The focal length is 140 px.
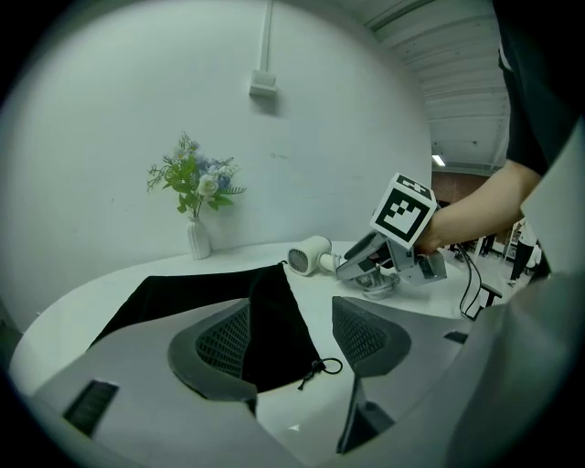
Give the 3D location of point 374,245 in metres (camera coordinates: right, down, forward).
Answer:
(0.126, 0.020, 0.195)

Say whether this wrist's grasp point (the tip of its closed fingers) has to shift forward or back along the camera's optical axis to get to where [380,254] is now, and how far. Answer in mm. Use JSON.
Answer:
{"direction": "forward", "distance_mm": 84}

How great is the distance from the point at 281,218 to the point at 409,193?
0.433 metres

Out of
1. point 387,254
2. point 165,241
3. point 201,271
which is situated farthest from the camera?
point 165,241

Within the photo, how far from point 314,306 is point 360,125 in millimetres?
824

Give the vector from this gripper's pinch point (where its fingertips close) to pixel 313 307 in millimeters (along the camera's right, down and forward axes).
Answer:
(28, 81, 119)

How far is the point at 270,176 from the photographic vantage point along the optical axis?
1.538 feet

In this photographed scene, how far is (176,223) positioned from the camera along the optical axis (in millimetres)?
371

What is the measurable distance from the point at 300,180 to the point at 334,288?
0.408 m

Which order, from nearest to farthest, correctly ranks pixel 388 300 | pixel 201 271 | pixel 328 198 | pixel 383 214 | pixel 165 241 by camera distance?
pixel 383 214, pixel 388 300, pixel 201 271, pixel 165 241, pixel 328 198

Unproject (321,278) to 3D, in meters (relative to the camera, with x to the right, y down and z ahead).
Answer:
(0.066, 0.107, 0.310)

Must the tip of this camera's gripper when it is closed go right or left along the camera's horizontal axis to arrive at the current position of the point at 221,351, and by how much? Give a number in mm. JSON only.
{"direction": "left", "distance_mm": 46}

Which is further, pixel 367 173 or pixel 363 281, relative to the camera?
pixel 367 173

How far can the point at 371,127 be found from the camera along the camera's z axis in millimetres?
595

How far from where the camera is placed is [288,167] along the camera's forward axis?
19.13 inches

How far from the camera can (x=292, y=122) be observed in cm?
44.3

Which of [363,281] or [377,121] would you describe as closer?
[363,281]

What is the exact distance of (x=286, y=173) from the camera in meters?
0.489

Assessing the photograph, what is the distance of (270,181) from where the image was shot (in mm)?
473

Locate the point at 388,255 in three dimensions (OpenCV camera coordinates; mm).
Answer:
(147, 35, 188)

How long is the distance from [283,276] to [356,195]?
571 millimetres

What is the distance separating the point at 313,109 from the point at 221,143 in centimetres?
39.2

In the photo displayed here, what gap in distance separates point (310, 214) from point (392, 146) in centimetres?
76.7

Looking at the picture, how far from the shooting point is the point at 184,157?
0.225 metres

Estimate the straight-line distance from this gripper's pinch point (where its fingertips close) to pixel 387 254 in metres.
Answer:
0.160

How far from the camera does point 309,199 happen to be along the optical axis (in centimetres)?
55.4

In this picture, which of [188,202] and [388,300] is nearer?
[388,300]
